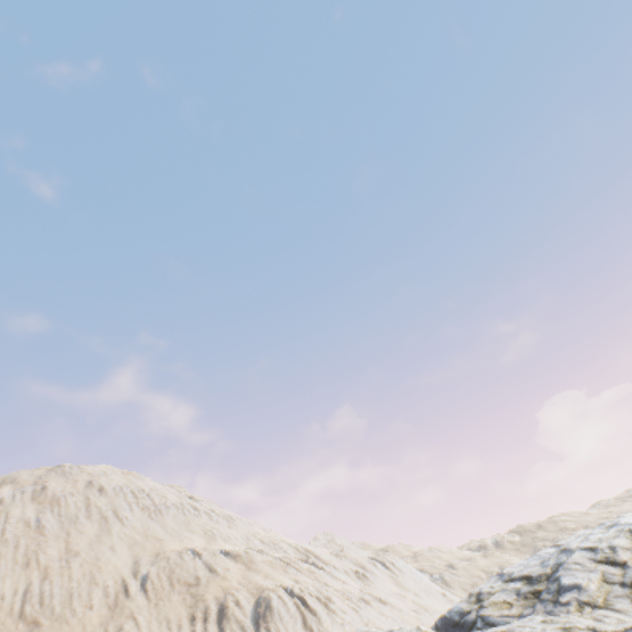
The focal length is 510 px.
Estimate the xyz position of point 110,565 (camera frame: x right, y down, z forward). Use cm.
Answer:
(-2163, 2709, 5415)

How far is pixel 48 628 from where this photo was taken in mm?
42710

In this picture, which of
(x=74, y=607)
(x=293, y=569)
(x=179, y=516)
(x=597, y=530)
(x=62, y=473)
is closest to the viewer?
(x=597, y=530)

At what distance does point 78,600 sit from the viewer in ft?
154

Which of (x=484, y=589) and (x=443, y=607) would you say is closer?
(x=484, y=589)

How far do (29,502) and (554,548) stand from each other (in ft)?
224

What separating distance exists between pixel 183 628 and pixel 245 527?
37.4 metres

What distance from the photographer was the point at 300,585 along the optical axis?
4823 cm

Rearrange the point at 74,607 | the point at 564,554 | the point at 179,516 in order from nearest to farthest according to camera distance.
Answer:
the point at 564,554
the point at 74,607
the point at 179,516

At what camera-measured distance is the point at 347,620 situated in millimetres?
42264

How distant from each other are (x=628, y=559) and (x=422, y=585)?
214 feet

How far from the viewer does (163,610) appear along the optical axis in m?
44.8

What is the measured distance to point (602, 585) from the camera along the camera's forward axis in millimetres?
15365

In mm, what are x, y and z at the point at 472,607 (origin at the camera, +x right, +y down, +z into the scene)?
(5919, 11106, 18389)

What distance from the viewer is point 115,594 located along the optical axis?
4792 centimetres

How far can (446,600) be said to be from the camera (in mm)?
69511

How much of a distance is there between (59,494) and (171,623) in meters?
36.1

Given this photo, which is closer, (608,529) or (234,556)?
(608,529)

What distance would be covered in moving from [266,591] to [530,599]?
110 ft

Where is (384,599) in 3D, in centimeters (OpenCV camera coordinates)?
(740, 3039, 5219)

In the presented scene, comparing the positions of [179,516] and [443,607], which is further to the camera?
[179,516]

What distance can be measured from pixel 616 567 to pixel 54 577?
5232 cm

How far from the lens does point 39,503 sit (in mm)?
67532
